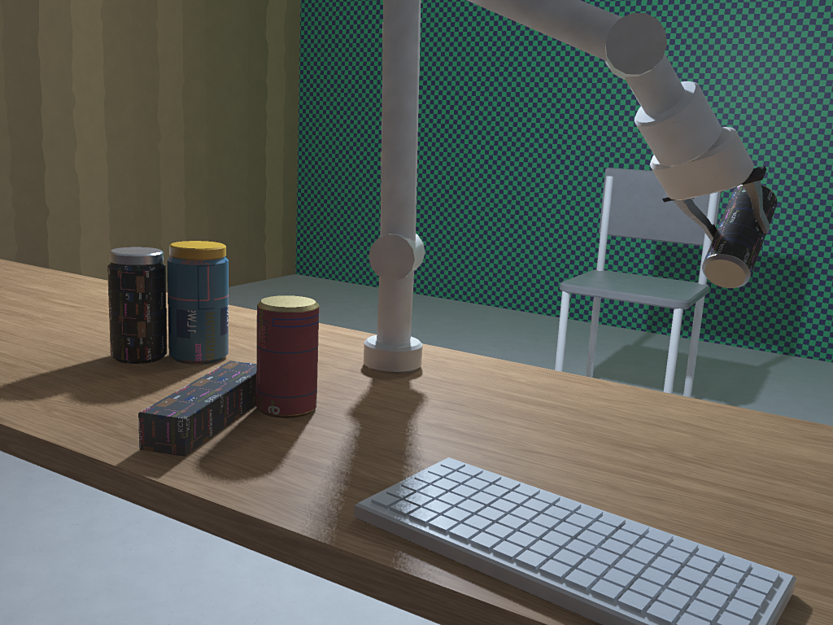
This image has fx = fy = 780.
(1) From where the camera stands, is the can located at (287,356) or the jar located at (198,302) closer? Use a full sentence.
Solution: The can located at (287,356) and the jar located at (198,302) differ in depth, and the closer of them is the can.
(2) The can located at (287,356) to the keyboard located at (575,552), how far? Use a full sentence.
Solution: A string stretched from the can located at (287,356) to the keyboard located at (575,552) would measure 38.0 centimeters.
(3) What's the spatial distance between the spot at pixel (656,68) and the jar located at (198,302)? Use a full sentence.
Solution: The actual distance between the spot at pixel (656,68) and the jar located at (198,302) is close to 60.2 centimeters.
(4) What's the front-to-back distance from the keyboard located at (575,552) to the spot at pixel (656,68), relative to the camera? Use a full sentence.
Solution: The depth of the spot at pixel (656,68) exceeds that of the keyboard located at (575,552) by 23.9 centimeters.
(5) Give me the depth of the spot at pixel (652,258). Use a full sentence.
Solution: The spot at pixel (652,258) lies at roughly 399.6 centimeters from the camera.
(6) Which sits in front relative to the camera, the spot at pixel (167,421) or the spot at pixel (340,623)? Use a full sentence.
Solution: Of the spot at pixel (167,421) and the spot at pixel (340,623), the lower depth value goes to the spot at pixel (167,421).
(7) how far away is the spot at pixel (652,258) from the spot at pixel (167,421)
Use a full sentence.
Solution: The segment joining the spot at pixel (167,421) and the spot at pixel (652,258) has a length of 358.9 centimeters.
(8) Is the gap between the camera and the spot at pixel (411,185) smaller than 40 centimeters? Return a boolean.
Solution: false
